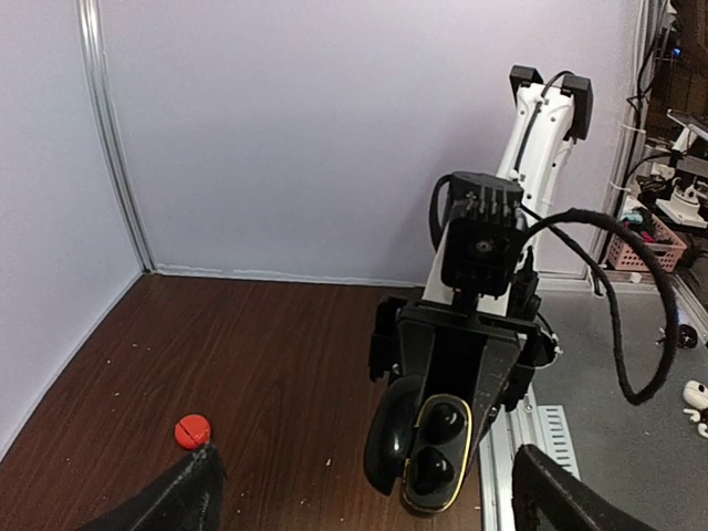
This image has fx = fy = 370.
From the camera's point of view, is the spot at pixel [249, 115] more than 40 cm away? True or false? True
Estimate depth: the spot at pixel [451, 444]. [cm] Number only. 13.8
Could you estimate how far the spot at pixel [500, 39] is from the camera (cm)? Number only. 48.5
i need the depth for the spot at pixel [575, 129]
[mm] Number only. 370
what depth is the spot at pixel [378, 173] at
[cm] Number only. 64.5
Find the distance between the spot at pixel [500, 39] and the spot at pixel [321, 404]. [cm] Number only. 61.8
